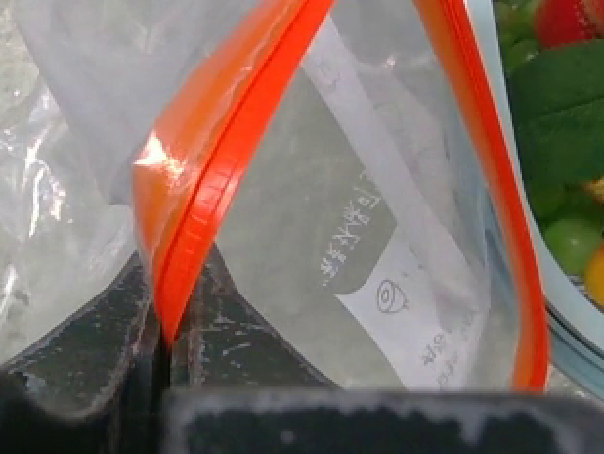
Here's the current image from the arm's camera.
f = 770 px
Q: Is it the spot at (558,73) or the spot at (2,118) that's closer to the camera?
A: The closer one is the spot at (558,73).
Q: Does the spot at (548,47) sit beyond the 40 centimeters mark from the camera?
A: No
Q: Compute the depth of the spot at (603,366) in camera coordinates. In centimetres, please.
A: The depth is 18.5 centimeters.
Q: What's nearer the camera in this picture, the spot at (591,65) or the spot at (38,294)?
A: Going with the spot at (591,65).
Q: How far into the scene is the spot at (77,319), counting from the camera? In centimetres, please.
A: Approximately 10.6 centimeters.
